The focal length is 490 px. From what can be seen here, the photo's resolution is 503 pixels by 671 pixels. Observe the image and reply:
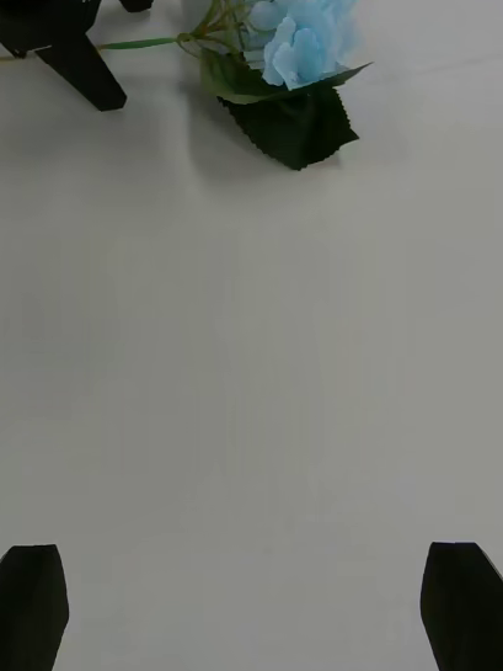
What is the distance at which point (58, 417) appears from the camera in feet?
0.92

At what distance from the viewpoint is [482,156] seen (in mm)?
339

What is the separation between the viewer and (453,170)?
33.5 centimetres

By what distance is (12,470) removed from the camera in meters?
0.27

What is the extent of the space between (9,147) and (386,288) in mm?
265

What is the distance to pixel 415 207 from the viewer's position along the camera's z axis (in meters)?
0.33

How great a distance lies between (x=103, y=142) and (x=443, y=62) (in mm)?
253

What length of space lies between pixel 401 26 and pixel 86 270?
11.51 inches

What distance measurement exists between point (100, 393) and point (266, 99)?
204mm

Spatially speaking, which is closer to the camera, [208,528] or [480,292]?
[208,528]

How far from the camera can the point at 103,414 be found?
11.14 inches

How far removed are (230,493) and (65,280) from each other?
163 millimetres

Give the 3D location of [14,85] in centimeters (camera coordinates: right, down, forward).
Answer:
(-16.3, -17.2, 31.7)

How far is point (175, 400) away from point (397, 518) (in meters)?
0.15

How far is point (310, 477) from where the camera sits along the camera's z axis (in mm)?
288

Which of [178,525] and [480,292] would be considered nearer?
[178,525]

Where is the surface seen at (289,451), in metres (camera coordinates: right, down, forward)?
(0.022, 0.068, 0.289)

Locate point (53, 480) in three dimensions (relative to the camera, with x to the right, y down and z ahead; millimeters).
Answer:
(-113, 83, 273)

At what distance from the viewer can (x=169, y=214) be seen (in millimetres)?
310

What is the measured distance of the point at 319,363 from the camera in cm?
30.1

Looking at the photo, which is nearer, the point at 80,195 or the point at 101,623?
the point at 101,623
